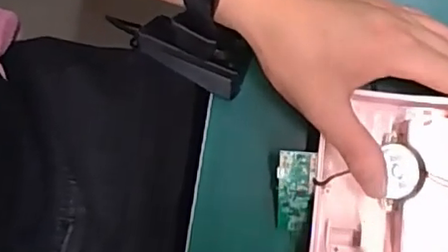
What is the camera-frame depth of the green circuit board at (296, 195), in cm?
35.5
